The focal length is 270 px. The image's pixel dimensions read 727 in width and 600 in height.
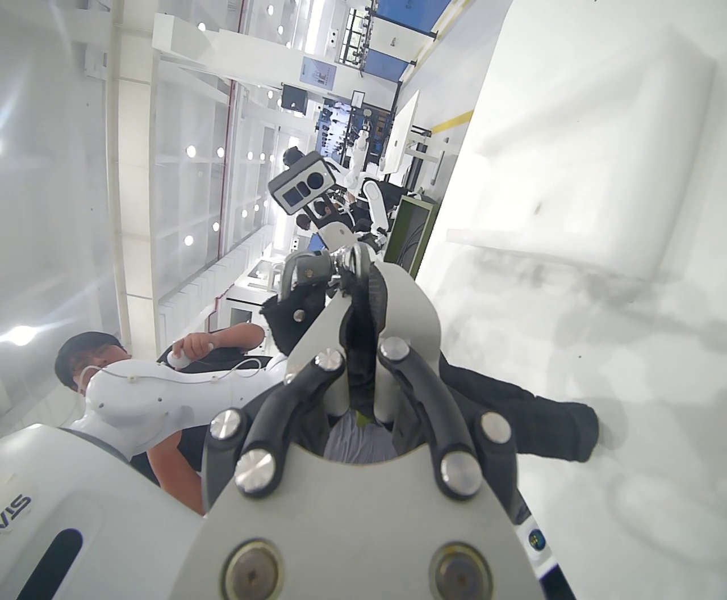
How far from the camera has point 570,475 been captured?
0.202 metres

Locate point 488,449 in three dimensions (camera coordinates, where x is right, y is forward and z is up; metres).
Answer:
(0.032, 0.066, -0.040)

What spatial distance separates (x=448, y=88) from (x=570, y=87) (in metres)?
3.395

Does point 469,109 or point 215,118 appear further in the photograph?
point 215,118

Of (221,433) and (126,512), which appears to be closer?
(221,433)

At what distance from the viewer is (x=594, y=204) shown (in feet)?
0.726

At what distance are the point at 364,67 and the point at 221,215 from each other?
3.840 metres

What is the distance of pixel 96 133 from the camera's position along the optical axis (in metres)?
2.911

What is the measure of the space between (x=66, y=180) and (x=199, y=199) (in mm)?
2112

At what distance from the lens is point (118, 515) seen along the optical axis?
234 mm

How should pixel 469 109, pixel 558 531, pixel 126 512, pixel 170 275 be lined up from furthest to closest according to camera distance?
pixel 170 275 > pixel 469 109 > pixel 126 512 > pixel 558 531

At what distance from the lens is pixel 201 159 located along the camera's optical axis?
4.531m

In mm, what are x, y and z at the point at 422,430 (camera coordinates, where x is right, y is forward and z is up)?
(16, 72, -38)

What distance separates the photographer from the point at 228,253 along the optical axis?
5707 millimetres

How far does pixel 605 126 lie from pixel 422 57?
17.270ft

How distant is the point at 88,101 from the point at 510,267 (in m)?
4.526

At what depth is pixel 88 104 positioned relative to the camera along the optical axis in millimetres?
2732

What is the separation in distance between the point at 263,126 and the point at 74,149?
11.283 feet

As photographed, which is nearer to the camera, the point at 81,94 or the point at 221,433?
the point at 221,433

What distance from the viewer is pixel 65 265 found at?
287.6cm

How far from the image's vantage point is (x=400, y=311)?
10.4 centimetres

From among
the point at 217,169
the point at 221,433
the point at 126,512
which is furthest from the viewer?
the point at 217,169

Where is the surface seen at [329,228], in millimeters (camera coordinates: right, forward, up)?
(-34, 296, 65)
